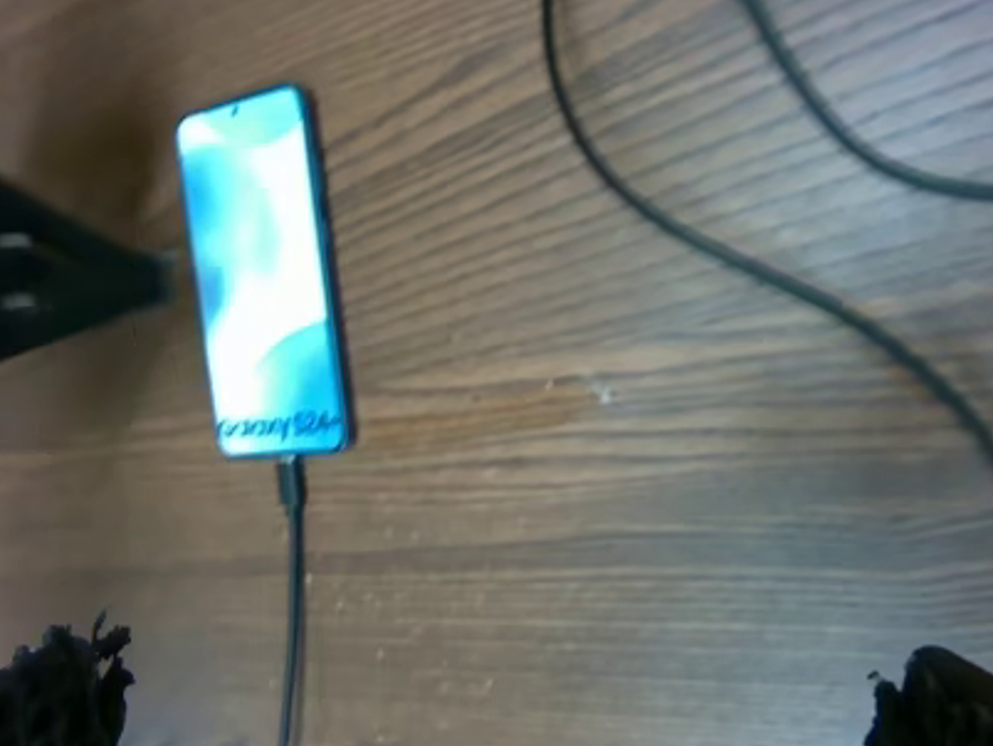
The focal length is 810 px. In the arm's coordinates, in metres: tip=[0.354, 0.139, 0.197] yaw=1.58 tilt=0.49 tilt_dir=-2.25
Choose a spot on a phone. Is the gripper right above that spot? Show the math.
Phone: pixel (248, 139)
Where the gripper would land: (745, 424)
Offset right in the picture ≈ -0.212 m
Offset up in the picture ≈ 0.111 m
Picture right, in the arm's axes = (cos(yaw), sin(yaw)) = (cos(1.58), sin(1.58)) = (-0.009, 1.000)
Picture up, in the arm's axes = (-sin(yaw), cos(yaw)) = (-1.000, -0.009)
Move = offset right × picture right + offset up × picture up = -0.212 × (-0.009, 1.000) + 0.111 × (-1.000, -0.009) = (-0.109, -0.213) m
Goal = tip + move = (0.354, 0.139) + (-0.109, -0.213) = (0.245, -0.074) m
Length of the move = √((-0.109)² + (-0.213)²) = 0.239 m
Lined up (within 0.02 m)? 0.239 ≥ 0.02, so no
